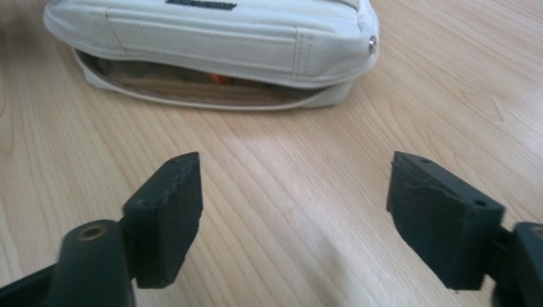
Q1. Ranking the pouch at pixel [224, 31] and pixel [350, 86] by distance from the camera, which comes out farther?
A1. It would be pixel [350, 86].

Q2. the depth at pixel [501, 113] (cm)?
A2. Somewhere near 19.4 centimetres.

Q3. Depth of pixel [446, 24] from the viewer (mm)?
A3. It's roughly 242 millimetres from the lens.

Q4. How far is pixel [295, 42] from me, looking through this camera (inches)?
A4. Estimated at 6.4 inches.

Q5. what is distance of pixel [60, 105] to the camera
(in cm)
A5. Estimated at 20.7 centimetres.

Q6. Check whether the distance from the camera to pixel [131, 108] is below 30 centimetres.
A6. Yes

